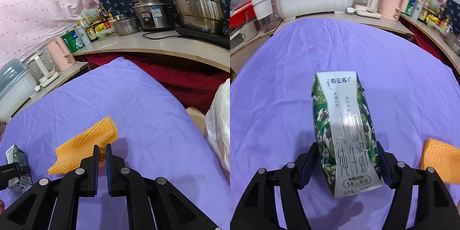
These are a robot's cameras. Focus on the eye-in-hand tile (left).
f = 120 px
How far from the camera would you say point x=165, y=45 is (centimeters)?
35.0 cm
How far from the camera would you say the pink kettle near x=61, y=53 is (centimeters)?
65.2 cm
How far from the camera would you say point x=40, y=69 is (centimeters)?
57.1 cm
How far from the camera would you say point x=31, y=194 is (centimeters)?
4.2 cm
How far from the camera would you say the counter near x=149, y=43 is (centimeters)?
40.0 cm
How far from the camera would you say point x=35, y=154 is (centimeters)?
22.7 cm
